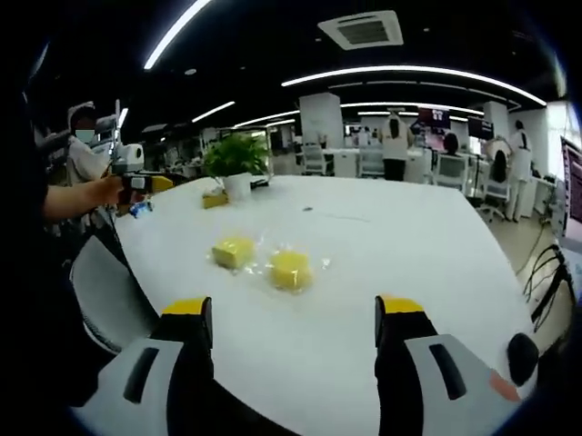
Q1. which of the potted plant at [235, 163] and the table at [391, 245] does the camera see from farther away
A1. the potted plant

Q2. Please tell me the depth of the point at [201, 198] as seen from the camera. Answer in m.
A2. 1.091 m

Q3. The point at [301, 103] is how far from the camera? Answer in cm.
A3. 513.7 cm

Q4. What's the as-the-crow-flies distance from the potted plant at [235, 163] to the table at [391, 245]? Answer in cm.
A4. 75.8 cm

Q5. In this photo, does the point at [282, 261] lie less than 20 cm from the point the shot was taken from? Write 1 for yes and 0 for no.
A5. 0

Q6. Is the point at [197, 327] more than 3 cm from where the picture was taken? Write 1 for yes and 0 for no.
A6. 1

